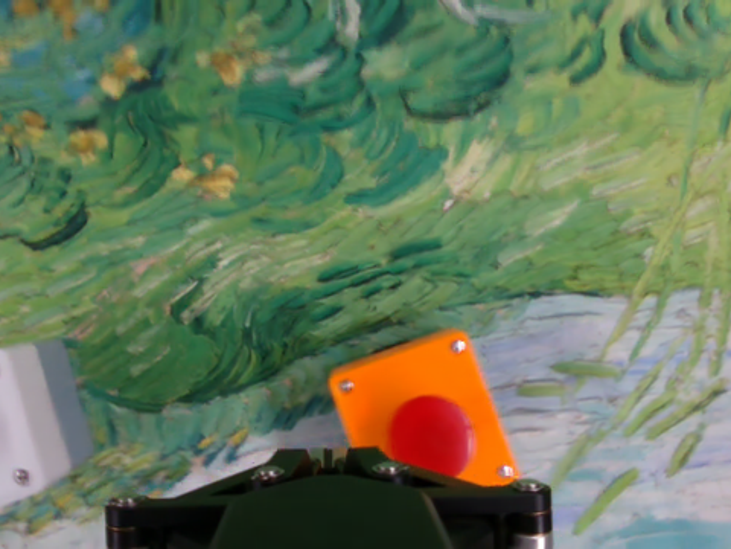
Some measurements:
Estimate how far from the lens the point at x=2, y=58 is. Round it.

40 centimeters.

At what distance from the camera does the point at x=425, y=78 appear? Round it.

I'd estimate 41 centimeters.

what is distance between the point at x=425, y=78 and the point at x=408, y=166
Round it.

That's roughly 5 centimeters.

What's the camera's distance to the point at x=192, y=325? Round it.

Roughly 40 centimeters from the viewpoint.

Find the distance between the point at x=620, y=116 and the camera. Round it.

Depth: 41 centimeters.

How far is the point at x=2, y=58 away from the point at x=337, y=215? Round it.

Roughly 22 centimeters in a straight line.

Tell me if the point at x=337, y=215 is nearer to the camera than 30 centimeters. Reply YES or NO.

NO.

Compute the norm of the vector from the point at x=620, y=116 to the point at x=192, y=325. Round it.

Estimated: 28 centimeters.

